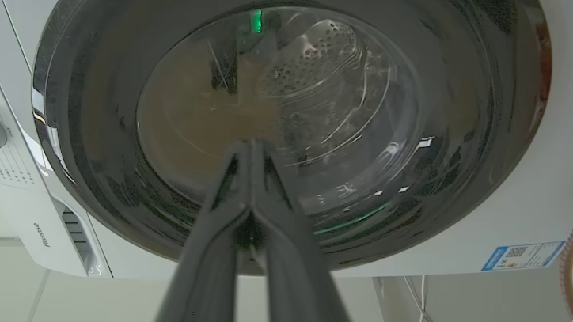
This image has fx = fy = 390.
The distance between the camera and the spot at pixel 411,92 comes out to 40.7 centimetres.
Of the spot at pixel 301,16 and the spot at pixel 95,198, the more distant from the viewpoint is the spot at pixel 95,198.
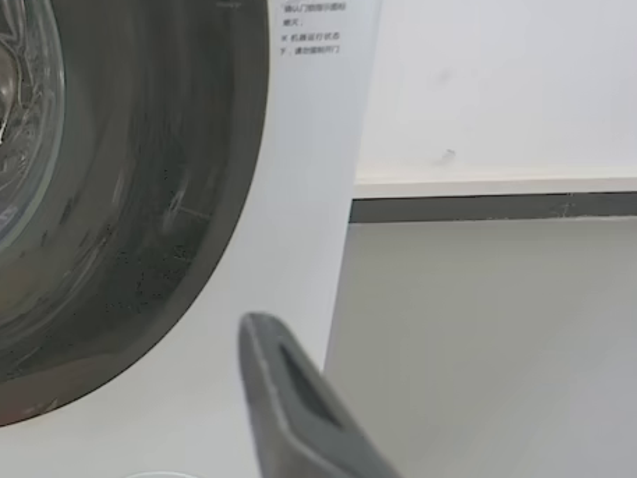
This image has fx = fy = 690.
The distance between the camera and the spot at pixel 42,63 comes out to 35.7 centimetres.
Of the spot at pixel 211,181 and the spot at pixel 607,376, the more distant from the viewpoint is the spot at pixel 607,376.
